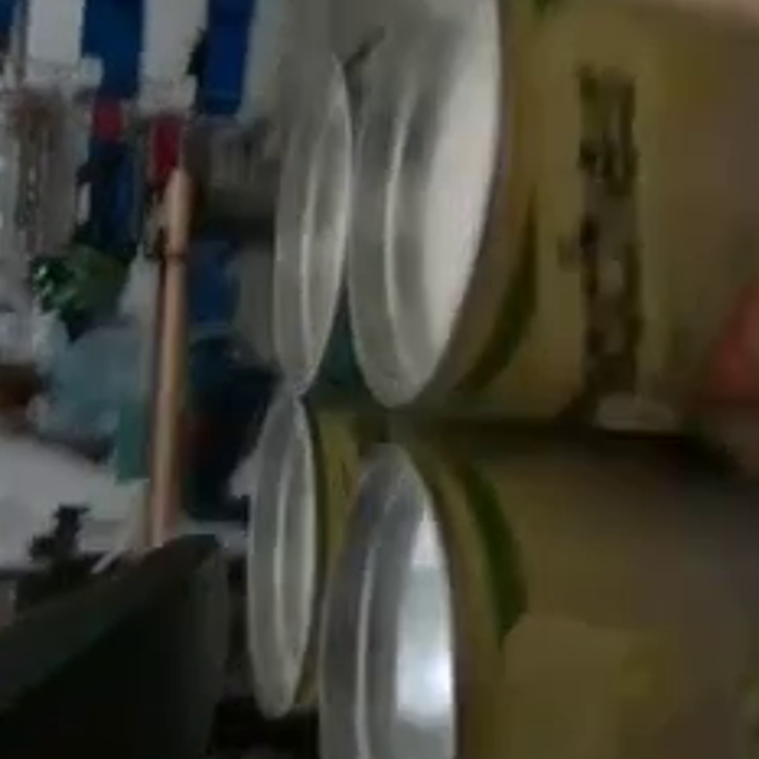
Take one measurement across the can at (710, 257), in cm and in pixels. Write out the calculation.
Actual size ≈ 5.2 cm
Edge pixels: (695, 419), (734, 23)
Apparent size = √((734 - 695)² + (419 - 23)²) = 398 px
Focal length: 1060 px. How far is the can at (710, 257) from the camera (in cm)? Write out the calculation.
Depth = focal length × actual size / apparent size = 1060 × 5.2 / 398 = 13.8 cm
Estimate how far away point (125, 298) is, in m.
2.50
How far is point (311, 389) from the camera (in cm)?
19.6
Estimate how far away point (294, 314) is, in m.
0.21
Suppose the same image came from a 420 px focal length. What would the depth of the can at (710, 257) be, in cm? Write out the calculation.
Depth = focal length × actual size / apparent size = 420 × 5.2 / 398 = 5.5 cm
